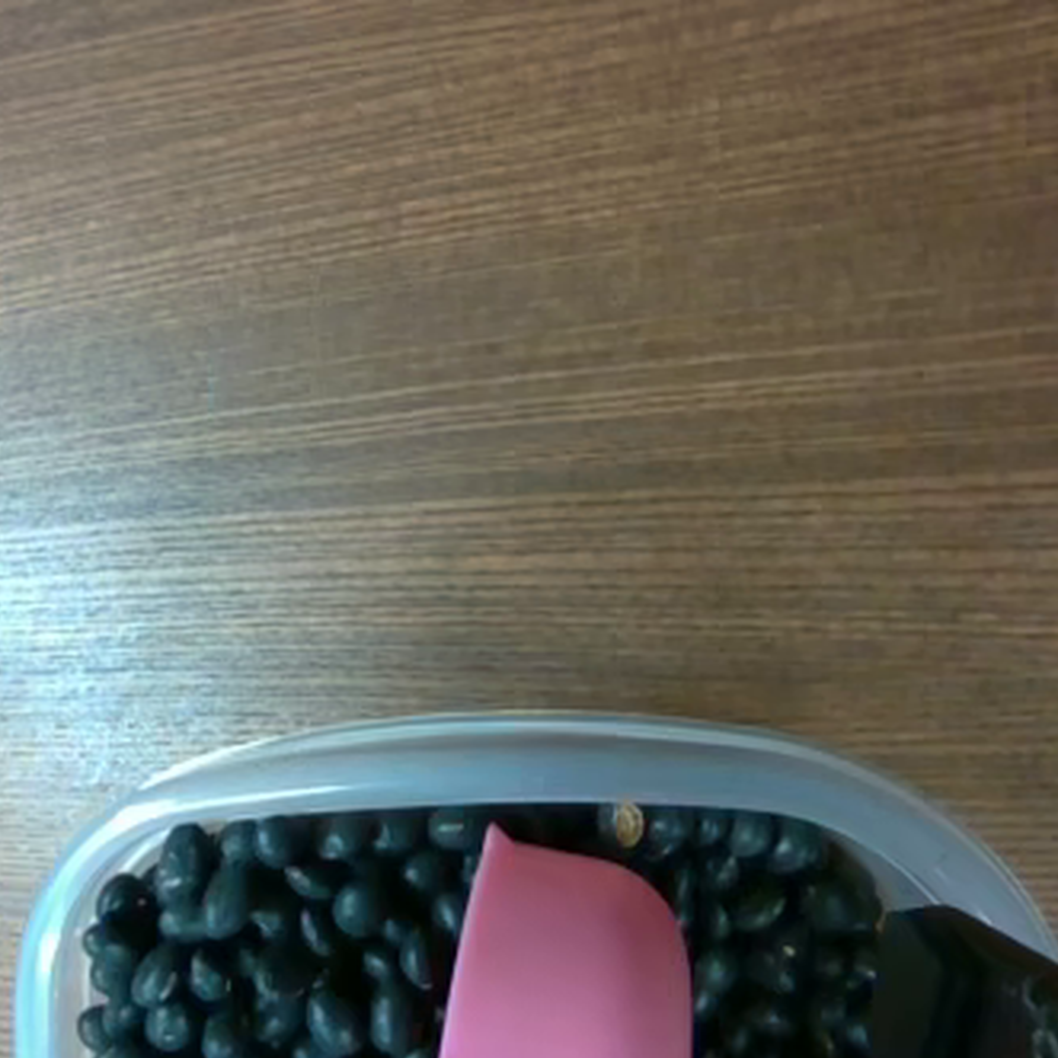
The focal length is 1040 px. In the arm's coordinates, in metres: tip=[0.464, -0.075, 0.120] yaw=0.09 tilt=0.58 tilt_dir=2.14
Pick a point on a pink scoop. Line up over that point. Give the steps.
Pink scoop: at (557, 992)
Spot straight below the gripper: (544, 823)
Offset right in the image ≈ 0.005 m
Offset up in the image ≈ -0.023 m
Image right, in the arm's axes = (cos(yaw), sin(yaw)) = (cos(0.09), sin(0.09)) = (0.996, 0.090)
Image up, in the arm's axes = (-sin(yaw), cos(yaw)) = (-0.090, 0.996)
Move = offset right * image right + offset up * image up = 0.005 * (0.996, 0.090) + (-0.023) * (-0.090, 0.996) = (0.007, -0.022) m
New position = tip + move = (0.464, -0.075) + (0.007, -0.022) = (0.471, -0.097) m
Distance to move = sqrt(0.007^2 + (-0.022)^2) = 0.023 m
Lined up before the move (within 0.02 m)? 0.023 >= 0.02, so no
